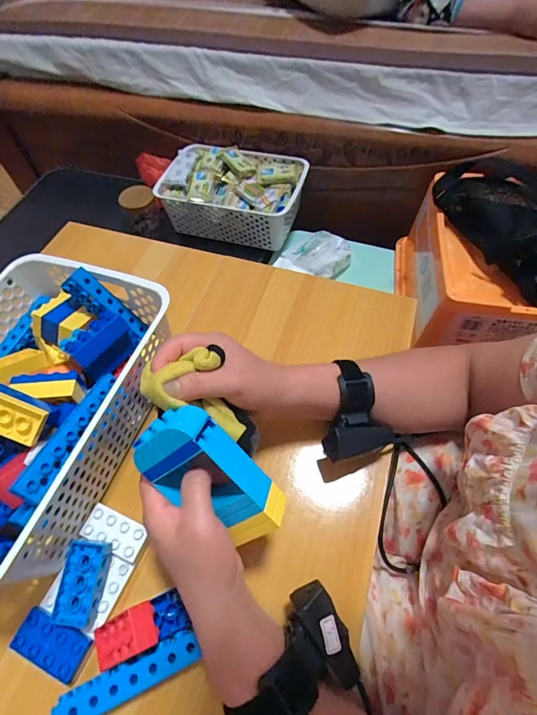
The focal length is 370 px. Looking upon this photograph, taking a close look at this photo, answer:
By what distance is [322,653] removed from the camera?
0.280m

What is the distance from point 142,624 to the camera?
0.971ft

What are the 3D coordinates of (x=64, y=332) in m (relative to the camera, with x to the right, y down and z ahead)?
(-0.229, -0.029, 0.411)

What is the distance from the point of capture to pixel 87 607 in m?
0.320

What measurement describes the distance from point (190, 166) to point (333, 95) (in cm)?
34.5

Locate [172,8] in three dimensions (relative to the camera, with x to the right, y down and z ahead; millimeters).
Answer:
(-234, -850, 889)

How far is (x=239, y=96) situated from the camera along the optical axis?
832 mm

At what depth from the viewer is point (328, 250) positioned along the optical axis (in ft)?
2.601

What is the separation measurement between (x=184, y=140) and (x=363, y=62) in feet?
1.448

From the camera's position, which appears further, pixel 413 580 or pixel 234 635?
pixel 413 580

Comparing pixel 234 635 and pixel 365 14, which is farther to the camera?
pixel 365 14

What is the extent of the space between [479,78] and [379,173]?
24.8 cm

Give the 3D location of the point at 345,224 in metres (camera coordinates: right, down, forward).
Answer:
(0.216, -0.375, 1.027)

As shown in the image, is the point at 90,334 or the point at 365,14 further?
the point at 365,14

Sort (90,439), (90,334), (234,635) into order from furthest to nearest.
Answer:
(90,334)
(90,439)
(234,635)

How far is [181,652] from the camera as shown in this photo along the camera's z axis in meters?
0.301

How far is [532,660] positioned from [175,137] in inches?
42.54

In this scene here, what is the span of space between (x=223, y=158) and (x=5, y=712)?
933 millimetres

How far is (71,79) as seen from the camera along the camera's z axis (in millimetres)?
926

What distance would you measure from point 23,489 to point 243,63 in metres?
0.920

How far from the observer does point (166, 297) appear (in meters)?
0.382

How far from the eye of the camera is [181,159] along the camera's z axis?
0.851 metres

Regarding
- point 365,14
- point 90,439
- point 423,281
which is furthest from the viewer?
point 365,14
